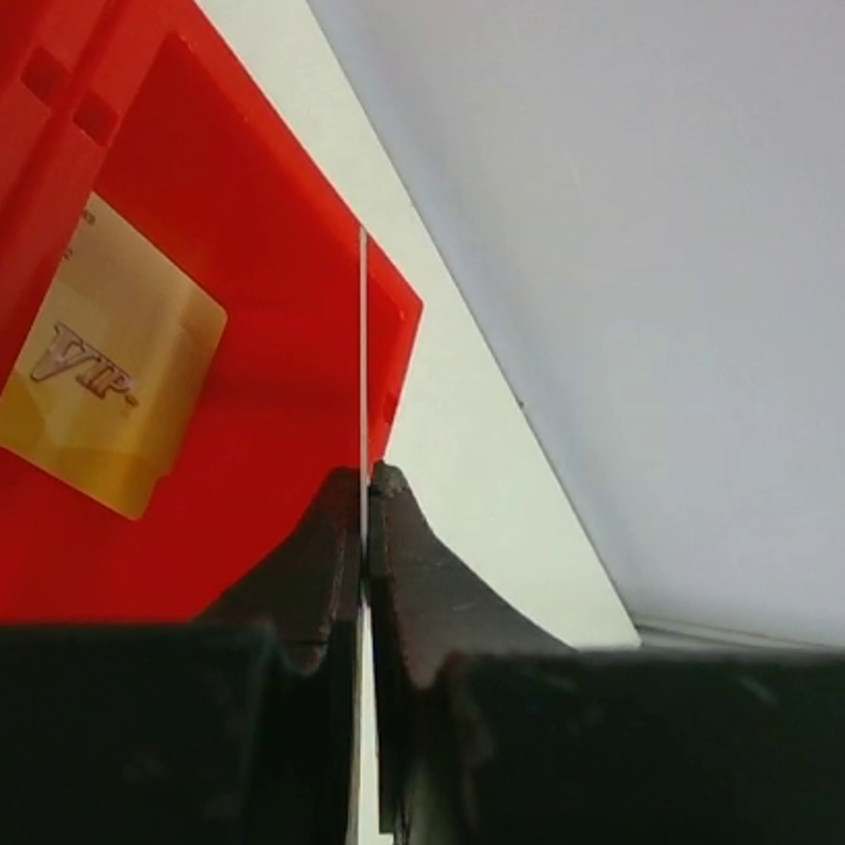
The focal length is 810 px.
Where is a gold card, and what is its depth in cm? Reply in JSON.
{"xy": [106, 382], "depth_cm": 20.6}
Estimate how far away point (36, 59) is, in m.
0.12
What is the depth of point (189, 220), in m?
0.20
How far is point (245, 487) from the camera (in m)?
0.22
